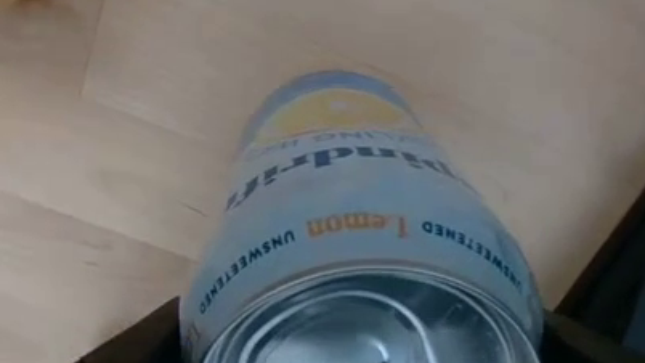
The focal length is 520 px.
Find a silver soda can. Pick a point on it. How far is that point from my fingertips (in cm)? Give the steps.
Where the fingertips would meet: pixel (356, 315), depth ≈ 10.9 cm
Silver soda can: pixel (363, 322), depth ≈ 7.5 cm
Forward = object depth - fingertip depth = 7.5 - 10.9 = -3.4 cm
Right of the fingertips ≈ -0.2 cm
Down from the fingertips ≈ -0.5 cm
Distance = sqrt(forward^2 + right^2 + down^2) = sqrt((-3.4)^2 + (-0.2)^2 + (-0.5)^2) = 3.4 cm
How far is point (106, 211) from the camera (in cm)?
19.8
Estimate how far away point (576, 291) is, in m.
0.209
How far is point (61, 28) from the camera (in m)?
0.169
